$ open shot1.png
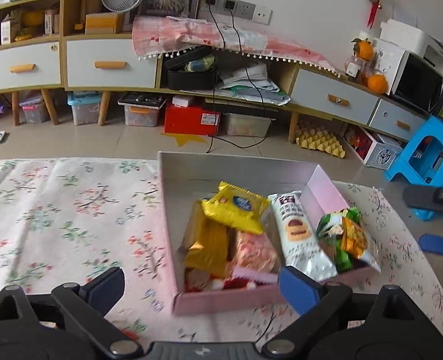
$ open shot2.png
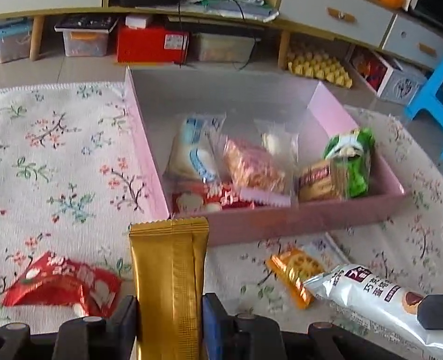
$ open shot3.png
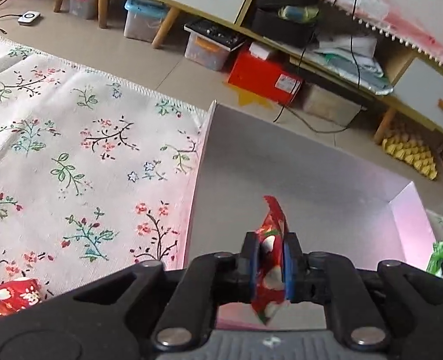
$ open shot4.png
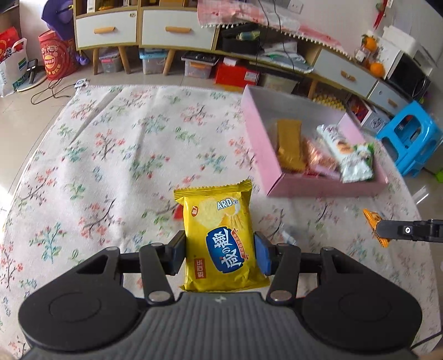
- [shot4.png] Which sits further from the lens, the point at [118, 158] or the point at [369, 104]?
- the point at [369, 104]
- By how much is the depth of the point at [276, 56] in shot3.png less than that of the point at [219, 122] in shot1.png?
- 7.0 inches
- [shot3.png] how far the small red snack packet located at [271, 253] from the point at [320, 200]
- 8.3 inches
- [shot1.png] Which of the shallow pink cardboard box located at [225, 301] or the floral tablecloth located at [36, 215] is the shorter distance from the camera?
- the shallow pink cardboard box
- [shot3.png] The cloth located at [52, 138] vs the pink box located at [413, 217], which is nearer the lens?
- the cloth
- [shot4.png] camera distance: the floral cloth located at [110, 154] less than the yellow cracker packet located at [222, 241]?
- no
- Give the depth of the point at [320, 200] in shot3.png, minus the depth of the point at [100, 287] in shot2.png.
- 4.9 inches
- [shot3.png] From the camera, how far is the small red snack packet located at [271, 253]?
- 5.3 inches
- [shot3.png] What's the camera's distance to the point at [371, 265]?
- 11.5 inches
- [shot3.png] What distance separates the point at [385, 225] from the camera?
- 13.3 inches
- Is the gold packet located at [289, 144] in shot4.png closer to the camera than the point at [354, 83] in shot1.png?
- yes
